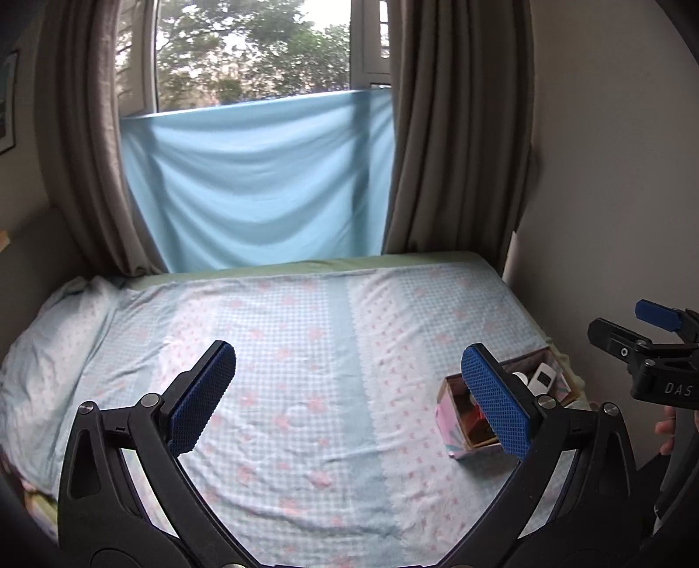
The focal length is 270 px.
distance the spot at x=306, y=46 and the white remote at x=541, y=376 133.0 centimeters.
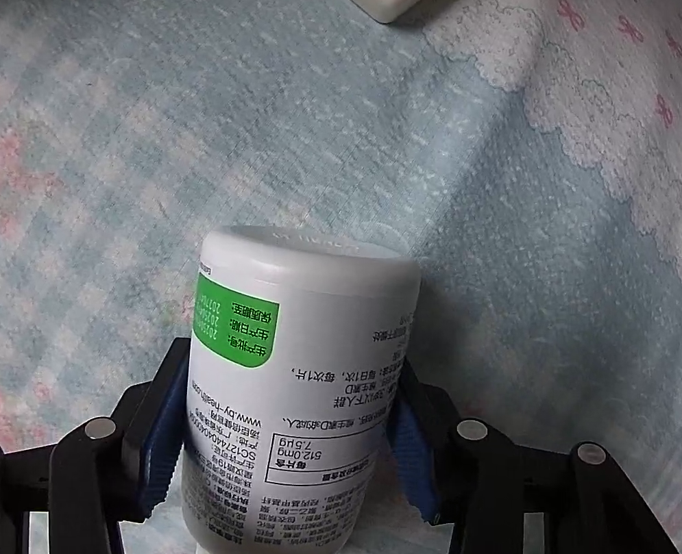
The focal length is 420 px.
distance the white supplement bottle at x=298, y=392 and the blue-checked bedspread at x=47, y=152 10.5 centimeters.
